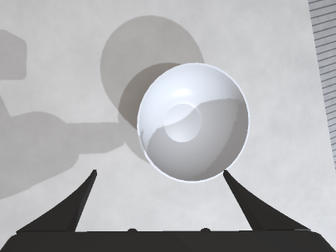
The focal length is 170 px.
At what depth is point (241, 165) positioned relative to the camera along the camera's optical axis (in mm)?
335

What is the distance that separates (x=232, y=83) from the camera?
0.25m

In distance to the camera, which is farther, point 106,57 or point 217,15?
point 217,15

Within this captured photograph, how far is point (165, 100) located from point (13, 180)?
0.868ft

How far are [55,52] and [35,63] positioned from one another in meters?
0.03

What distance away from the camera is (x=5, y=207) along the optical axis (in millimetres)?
230

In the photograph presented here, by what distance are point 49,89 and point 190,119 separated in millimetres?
229

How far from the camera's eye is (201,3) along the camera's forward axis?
0.29m

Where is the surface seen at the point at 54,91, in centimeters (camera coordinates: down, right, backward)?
(-5.2, -17.2, -24.1)

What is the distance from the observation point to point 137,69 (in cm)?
27.2

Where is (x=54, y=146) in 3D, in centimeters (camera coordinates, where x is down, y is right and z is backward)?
(3.2, -17.7, -24.5)

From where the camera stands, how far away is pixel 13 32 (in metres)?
0.22

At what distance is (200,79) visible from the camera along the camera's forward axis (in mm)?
269

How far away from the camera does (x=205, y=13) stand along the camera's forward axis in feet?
0.98

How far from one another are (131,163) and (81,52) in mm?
192
